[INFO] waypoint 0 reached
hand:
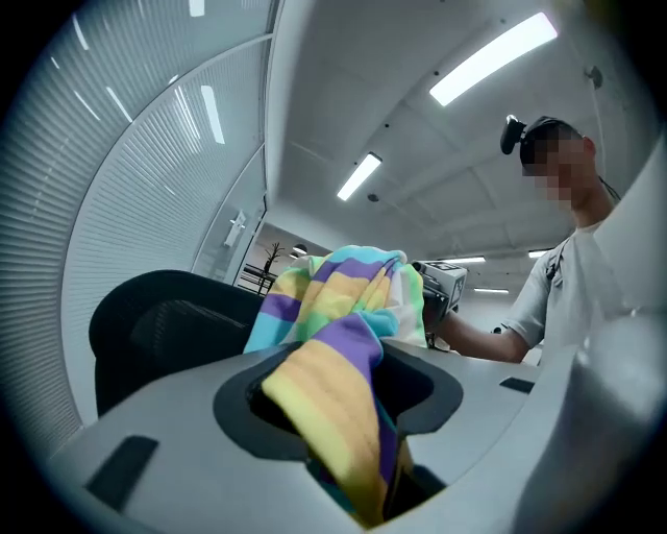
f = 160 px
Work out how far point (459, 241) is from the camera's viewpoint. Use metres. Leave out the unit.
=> 3.73
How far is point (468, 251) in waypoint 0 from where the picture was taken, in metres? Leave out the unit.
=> 3.89
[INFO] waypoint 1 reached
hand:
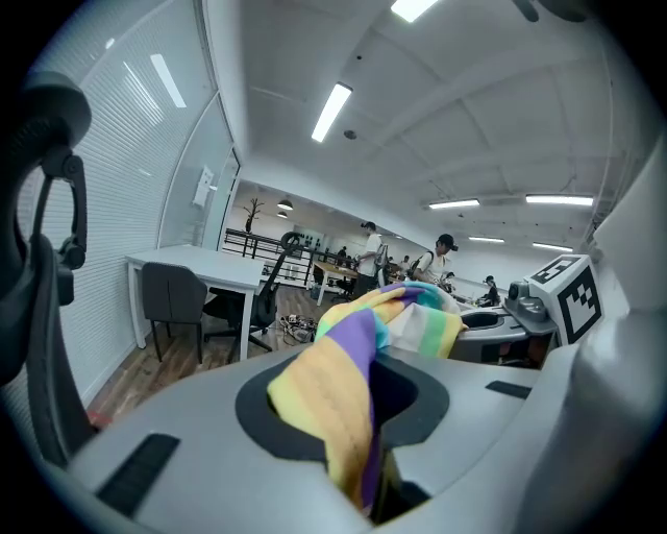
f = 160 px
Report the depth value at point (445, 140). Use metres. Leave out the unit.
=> 2.11
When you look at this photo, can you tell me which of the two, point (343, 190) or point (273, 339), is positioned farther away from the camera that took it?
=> point (343, 190)
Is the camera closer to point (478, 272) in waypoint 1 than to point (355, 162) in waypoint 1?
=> Nope
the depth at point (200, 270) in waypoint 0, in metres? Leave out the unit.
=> 1.27
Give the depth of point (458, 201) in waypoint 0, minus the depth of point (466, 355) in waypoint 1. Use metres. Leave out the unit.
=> 2.51
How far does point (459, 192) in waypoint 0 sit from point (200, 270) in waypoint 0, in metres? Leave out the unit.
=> 4.12
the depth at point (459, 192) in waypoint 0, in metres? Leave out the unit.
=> 2.41
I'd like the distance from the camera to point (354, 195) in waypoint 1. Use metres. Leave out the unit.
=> 3.84
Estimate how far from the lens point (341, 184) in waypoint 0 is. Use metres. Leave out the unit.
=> 3.33
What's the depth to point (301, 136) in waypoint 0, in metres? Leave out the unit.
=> 2.35
